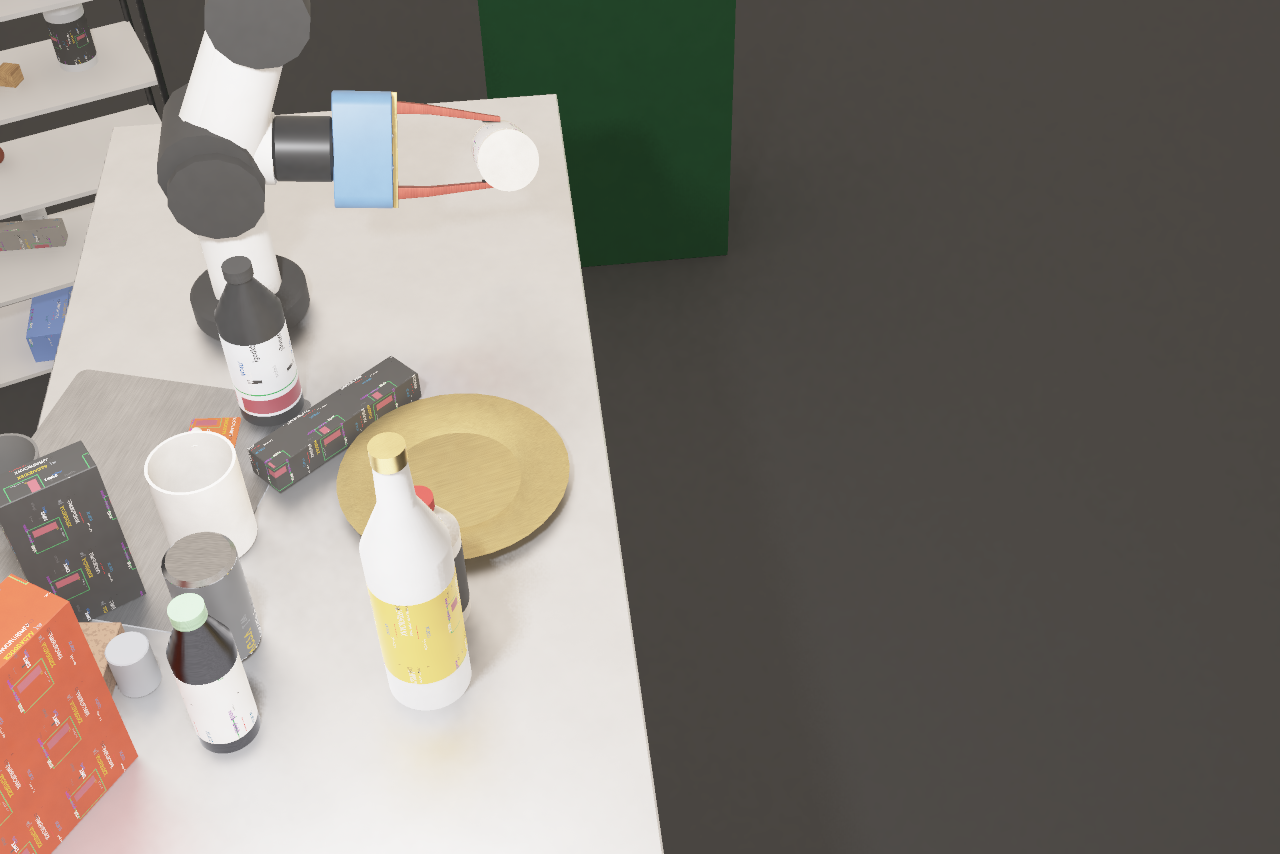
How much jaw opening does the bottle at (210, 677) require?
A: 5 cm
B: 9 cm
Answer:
A: 5 cm
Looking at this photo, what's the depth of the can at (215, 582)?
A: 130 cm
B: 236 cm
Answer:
A: 130 cm
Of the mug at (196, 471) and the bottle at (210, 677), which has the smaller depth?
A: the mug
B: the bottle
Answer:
B: the bottle
